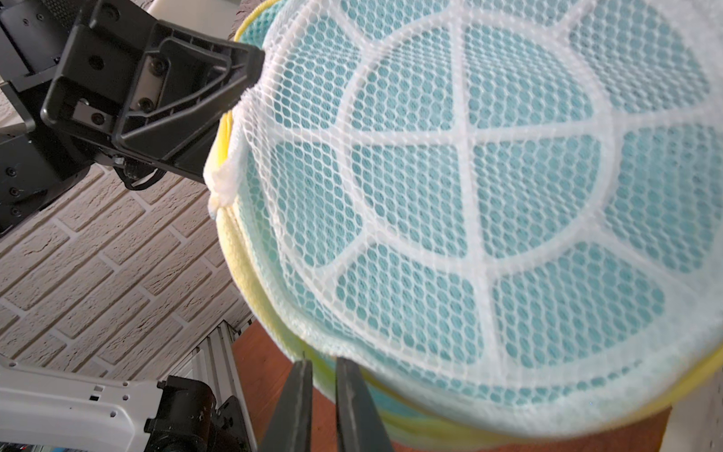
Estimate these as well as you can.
1. camera to the surface at (x=71, y=51) distance pls
approximately 12.4 cm
2. Under 6 cm from the camera, the surface at (x=504, y=89)?
no
3. i need the depth for the surface at (x=149, y=60)
approximately 13.8 cm
4. Is the camera closer to the surface at (x=165, y=266) than to the surface at (x=510, y=40)?
no
5. distance camera the surface at (x=457, y=352)
approximately 9.8 cm
